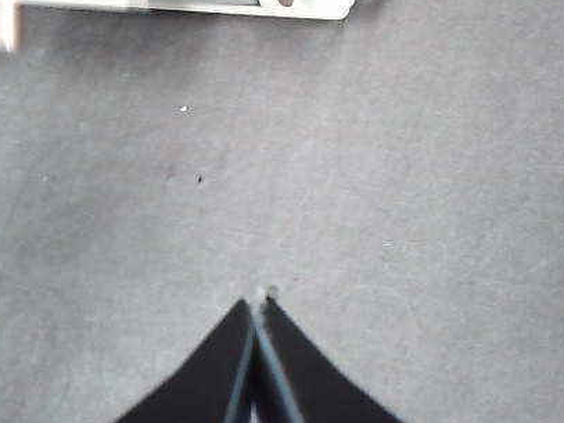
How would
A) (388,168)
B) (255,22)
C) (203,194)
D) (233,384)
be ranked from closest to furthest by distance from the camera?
(233,384) < (388,168) < (203,194) < (255,22)

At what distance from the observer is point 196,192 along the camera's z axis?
1.428ft

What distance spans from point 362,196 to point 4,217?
270 millimetres

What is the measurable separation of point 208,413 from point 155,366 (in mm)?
326

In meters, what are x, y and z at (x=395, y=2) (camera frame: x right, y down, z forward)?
(0.082, -0.152, 0.453)

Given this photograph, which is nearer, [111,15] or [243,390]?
[243,390]

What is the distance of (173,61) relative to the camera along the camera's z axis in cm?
48.5

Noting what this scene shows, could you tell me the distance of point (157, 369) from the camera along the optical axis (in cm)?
39.4

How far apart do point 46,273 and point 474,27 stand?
1.129 feet

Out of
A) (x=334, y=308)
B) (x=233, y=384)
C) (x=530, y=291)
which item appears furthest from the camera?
(x=334, y=308)

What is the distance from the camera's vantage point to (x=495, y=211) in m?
0.379

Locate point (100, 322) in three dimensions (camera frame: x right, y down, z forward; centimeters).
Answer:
(-12.1, 7.4, 41.6)

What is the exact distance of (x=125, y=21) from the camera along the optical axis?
51.5 centimetres

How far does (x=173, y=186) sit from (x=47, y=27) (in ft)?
0.697

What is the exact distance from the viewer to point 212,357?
0.101 metres

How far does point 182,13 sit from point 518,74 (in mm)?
263

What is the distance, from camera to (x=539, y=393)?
0.338 meters

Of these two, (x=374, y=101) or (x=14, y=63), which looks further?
(x=14, y=63)

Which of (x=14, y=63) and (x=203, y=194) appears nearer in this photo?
(x=203, y=194)

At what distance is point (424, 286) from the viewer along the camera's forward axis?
37.3cm

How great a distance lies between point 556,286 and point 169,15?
0.350 meters

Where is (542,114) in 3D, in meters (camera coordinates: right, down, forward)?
(0.162, -0.061, 0.394)

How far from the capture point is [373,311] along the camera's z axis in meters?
0.375
